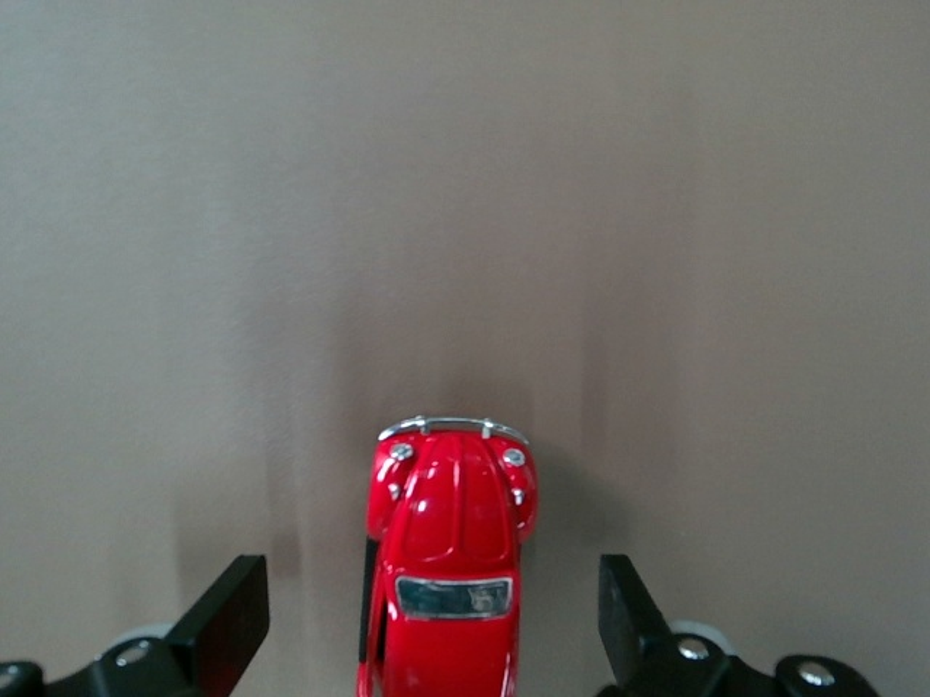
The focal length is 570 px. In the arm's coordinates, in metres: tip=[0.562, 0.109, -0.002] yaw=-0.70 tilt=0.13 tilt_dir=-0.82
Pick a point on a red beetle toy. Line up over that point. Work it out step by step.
Red beetle toy: at (443, 574)
Going straight down, the gripper lands at: (434, 567)
Error right in the picture ≈ -0.001 m
Error up in the picture ≈ 0.016 m
Picture right, in the arm's axes = (cos(yaw), sin(yaw)) = (cos(-0.70), sin(-0.70)) = (0.765, -0.644)
Picture up, in the arm's axes = (-sin(yaw), cos(yaw)) = (0.644, 0.765)
Move = error right × picture right + error up × picture up = -0.001 × (0.765, -0.644) + 0.016 × (0.644, 0.765) = (0.010, 0.013) m
Target = tip + move = (0.562, 0.109) + (0.010, 0.013) = (0.572, 0.122) m
Length of the move = √(0.010² + 0.013²) = 0.016 m
Lined up before the move (within 0.02 m)? 0.016 < 0.02, so yes
